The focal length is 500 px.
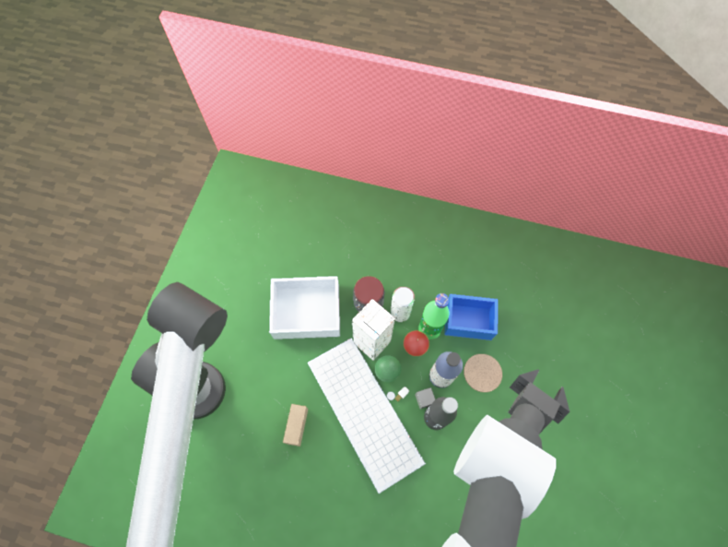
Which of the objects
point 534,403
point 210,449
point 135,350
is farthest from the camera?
point 135,350

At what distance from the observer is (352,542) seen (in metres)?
1.151

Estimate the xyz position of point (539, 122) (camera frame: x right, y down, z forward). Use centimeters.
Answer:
(38.6, -33.2, 110.5)

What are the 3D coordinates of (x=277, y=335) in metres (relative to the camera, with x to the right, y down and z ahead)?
(-0.223, 0.160, 1.302)

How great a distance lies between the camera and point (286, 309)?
4.470ft

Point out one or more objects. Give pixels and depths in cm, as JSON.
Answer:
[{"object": "box", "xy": [372, 329], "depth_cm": 112.9}, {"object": "cube", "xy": [425, 398], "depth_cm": 123.8}, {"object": "ball", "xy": [388, 368], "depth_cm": 123.7}, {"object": "bin", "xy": [472, 317], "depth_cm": 135.3}]

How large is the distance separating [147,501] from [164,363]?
252 millimetres

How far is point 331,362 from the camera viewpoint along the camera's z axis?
4.243 feet

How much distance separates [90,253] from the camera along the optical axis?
7.729 feet

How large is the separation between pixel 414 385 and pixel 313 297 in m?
0.357

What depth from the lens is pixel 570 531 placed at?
3.803ft

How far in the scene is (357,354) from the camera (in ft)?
4.277

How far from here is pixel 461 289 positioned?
1.388 metres

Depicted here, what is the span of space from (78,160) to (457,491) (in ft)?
7.945

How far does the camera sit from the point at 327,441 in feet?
4.053

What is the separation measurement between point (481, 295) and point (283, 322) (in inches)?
21.47

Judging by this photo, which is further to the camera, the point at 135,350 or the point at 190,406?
the point at 135,350

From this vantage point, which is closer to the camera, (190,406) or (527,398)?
(527,398)
